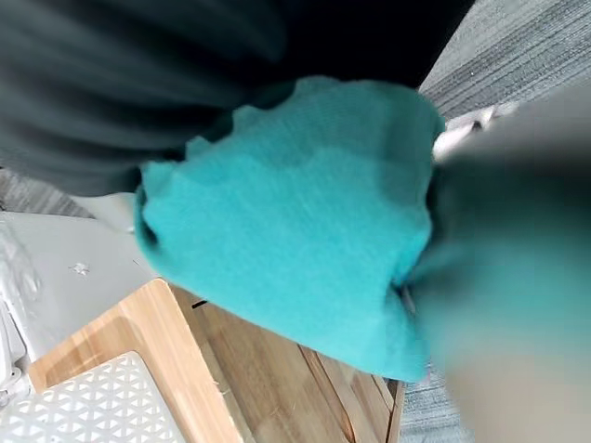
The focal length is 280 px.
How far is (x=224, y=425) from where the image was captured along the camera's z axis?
302mm

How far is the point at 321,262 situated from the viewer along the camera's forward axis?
64 millimetres

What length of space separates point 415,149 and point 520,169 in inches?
1.13

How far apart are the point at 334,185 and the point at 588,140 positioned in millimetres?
61

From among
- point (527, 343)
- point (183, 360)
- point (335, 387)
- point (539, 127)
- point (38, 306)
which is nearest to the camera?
point (527, 343)

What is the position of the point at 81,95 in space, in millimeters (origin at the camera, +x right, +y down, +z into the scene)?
(-36, -21, 47)

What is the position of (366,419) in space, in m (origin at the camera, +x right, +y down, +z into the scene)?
(0.126, 0.352, 0.488)

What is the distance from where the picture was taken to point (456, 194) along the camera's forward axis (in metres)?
0.064

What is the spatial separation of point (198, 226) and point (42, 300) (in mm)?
832

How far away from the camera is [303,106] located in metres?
0.061

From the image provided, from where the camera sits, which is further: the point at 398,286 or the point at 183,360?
the point at 183,360

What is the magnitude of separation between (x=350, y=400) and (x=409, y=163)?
53.5cm

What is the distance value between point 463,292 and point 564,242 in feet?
0.064

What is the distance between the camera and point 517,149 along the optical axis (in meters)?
0.074

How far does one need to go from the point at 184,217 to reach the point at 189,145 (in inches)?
0.67

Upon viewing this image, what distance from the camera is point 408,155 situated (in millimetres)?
65

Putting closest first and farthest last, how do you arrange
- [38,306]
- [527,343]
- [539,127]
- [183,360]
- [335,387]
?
[527,343] < [539,127] < [183,360] < [335,387] < [38,306]

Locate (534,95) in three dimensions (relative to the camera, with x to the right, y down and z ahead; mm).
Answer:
(455, -240, 547)

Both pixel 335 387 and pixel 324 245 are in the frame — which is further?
pixel 335 387

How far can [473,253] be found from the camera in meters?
0.060

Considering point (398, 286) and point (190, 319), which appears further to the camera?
point (190, 319)

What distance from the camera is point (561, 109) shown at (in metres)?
0.076

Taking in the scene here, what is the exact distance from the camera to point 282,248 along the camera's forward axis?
0.213ft
